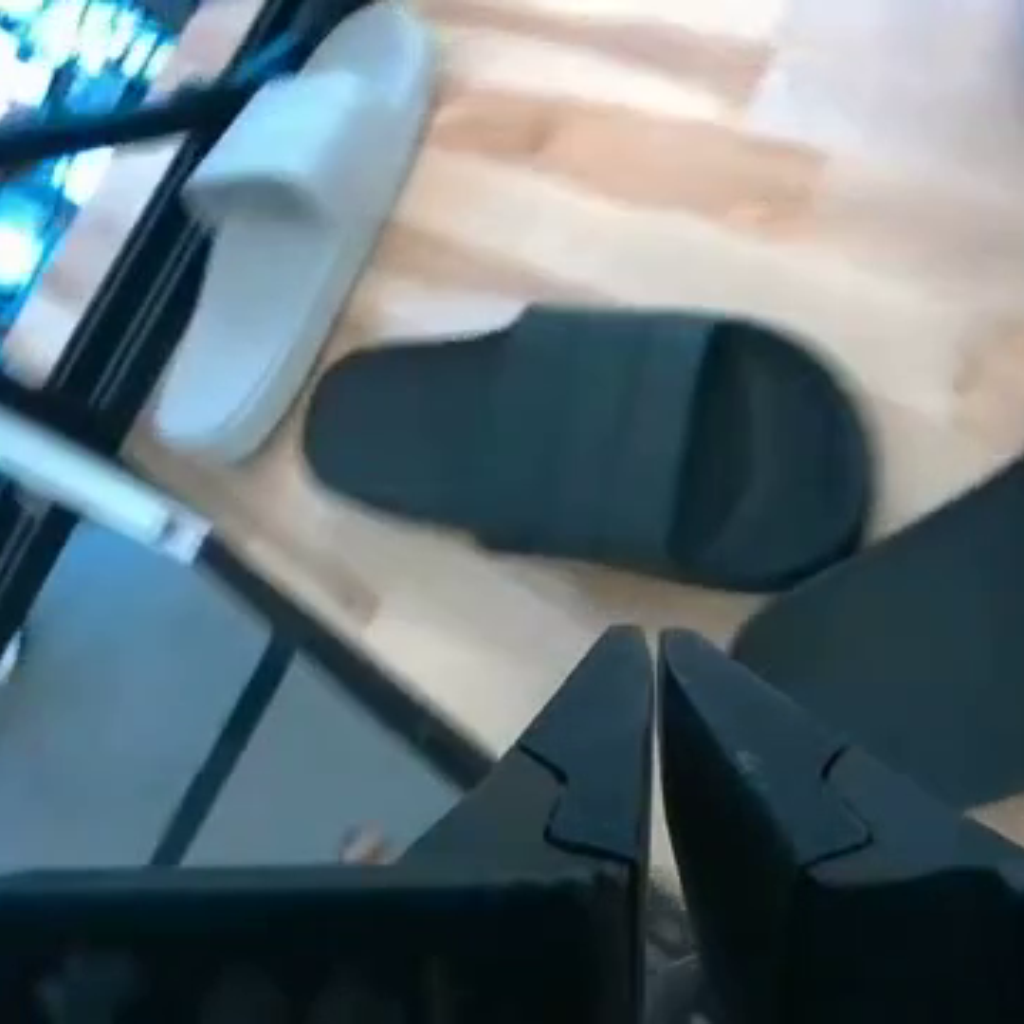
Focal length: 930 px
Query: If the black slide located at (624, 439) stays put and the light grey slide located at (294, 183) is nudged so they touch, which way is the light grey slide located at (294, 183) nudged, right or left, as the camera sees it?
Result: Right.
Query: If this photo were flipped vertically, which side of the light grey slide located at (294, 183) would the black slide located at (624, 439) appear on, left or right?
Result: Right.
